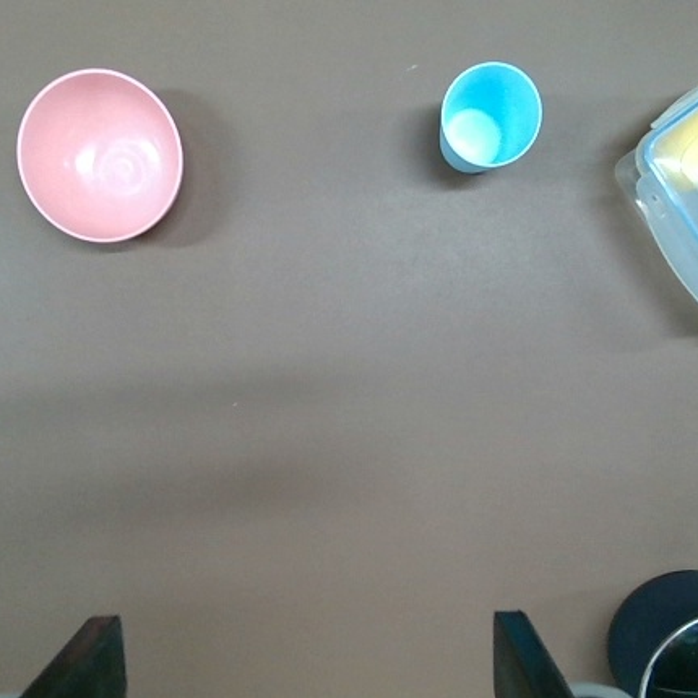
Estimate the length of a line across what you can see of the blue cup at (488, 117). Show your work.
True size ≈ 8.5 cm
Edge pixels: (442, 117), (541, 117)
Apparent size = 541 - 442 = 99 px
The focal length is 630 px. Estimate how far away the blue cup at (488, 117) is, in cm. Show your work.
Distance = focal length × true size / apparent size = 630 × 8.5 / 99 = 54.1 cm
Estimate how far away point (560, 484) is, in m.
0.60
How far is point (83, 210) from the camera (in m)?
0.55
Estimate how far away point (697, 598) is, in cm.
56.6
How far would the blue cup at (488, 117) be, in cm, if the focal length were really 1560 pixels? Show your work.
Distance = focal length × true size / apparent size = 1560 × 8.5 / 99 = 133.9 cm
